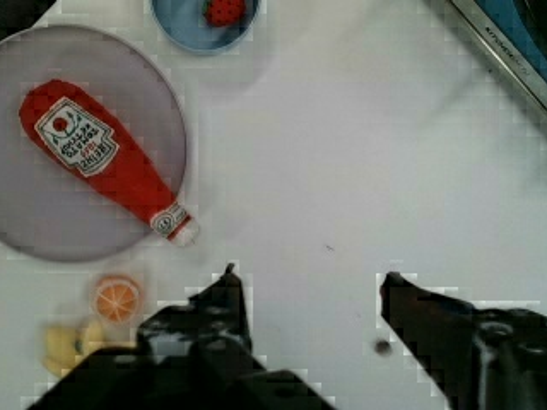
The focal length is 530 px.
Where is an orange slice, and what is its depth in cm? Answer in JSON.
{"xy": [117, 298], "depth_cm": 54.4}
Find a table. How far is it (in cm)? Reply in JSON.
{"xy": [339, 171], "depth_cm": 54.9}
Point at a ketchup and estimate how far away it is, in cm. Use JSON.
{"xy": [103, 161], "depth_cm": 50.5}
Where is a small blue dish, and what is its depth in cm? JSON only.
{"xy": [185, 29], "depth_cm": 54.4}
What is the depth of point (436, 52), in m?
0.548
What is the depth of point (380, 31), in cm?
55.0
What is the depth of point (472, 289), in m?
0.544
